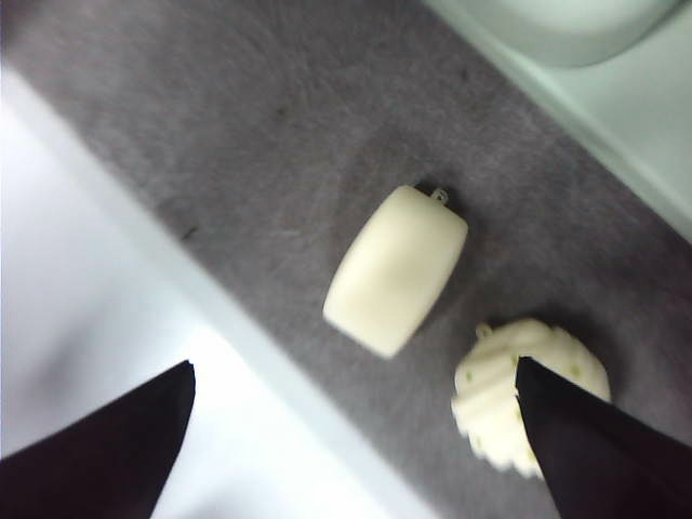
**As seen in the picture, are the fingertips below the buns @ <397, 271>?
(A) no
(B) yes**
B

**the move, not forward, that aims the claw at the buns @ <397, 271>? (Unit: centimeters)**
1.4 centimeters to the right, 0.5 centimeters up

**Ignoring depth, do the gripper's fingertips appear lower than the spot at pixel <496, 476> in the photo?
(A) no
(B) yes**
A

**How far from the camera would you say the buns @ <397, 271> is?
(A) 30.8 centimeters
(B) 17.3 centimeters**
B

